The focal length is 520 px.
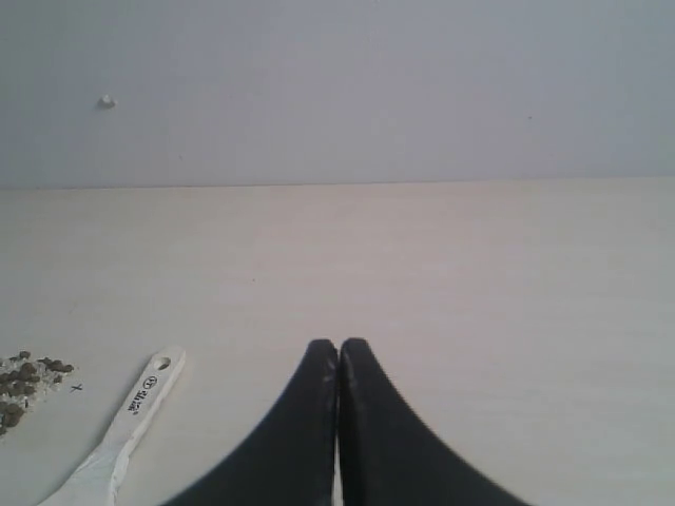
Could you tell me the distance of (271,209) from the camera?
25.96 inches

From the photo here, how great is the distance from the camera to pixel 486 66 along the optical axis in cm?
59.7

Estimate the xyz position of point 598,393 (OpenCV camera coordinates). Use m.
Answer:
(0.180, 0.110, 0.360)

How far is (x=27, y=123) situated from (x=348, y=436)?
809mm

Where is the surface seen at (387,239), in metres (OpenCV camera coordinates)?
(0.057, 0.008, 0.568)

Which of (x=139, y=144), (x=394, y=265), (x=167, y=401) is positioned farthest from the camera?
(x=139, y=144)

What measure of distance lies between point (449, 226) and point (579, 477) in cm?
31.3

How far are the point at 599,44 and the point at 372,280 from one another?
1.173 feet

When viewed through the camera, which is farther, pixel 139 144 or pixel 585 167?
pixel 139 144

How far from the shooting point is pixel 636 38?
55.6 cm

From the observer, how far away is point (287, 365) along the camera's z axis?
0.41 m

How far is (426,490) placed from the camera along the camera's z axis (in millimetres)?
64

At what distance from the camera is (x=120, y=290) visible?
52.6cm

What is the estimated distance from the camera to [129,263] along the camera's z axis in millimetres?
571

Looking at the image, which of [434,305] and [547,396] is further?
[434,305]

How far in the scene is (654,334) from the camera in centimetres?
40.6

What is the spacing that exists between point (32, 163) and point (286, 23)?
17.84 inches

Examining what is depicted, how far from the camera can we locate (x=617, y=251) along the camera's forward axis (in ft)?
1.67

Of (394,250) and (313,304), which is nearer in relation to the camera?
(313,304)

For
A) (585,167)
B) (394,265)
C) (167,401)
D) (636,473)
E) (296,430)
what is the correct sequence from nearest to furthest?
(296,430) < (636,473) < (167,401) < (394,265) < (585,167)

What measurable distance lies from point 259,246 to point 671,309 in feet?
1.29

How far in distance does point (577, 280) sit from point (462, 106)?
256 millimetres

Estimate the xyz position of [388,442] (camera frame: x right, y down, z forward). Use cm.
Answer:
(0.8, 3.1, 7.7)
